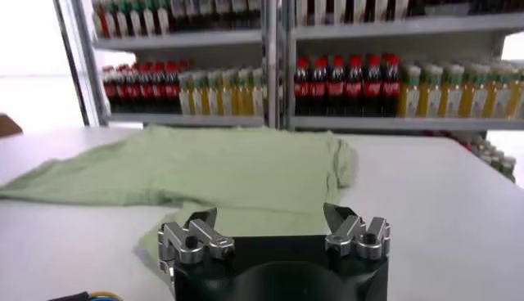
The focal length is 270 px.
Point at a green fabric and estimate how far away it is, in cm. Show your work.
Pixel: (263, 172)
Edges: (15, 179), (349, 182)
Size in the image = √((349 − 15)² + (182 − 179)²) = 334 px
Actual size ≈ 58.8 cm
Distance from the camera = focal length × actual size / size in the image = 270 × 58.8 / 334 = 47.5 cm
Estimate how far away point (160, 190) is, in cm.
42.2
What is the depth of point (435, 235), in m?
0.308
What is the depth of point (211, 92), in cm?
124.2
